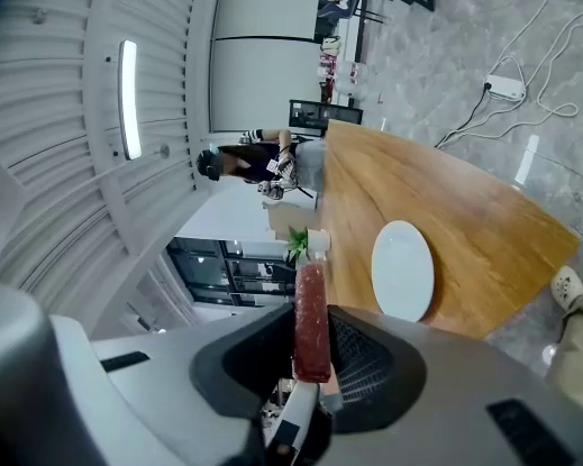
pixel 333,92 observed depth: 225.5 cm
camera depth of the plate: 21.3 cm
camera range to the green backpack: not in this picture
